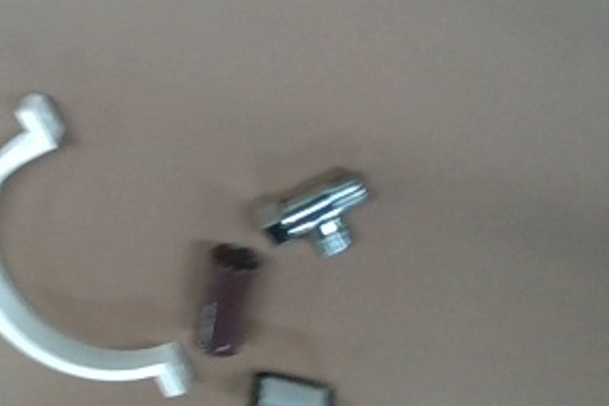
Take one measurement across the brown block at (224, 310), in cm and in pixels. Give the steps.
True size ≈ 6.8 cm
Endpoints: (217, 356), (236, 246)
Size in the image = √((236 - 217)² + (356 - 246)²) = 112 px
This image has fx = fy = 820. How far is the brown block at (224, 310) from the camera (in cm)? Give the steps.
Distance from the camera = focal length × true size / size in the image = 820 × 6.8 / 112 = 49.8 cm
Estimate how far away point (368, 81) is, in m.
0.442
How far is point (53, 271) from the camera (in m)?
0.509
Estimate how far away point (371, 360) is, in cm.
50.7
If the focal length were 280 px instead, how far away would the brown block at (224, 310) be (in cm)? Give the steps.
Distance from the camera = focal length × true size / size in the image = 280 × 6.8 / 112 = 17.0 cm
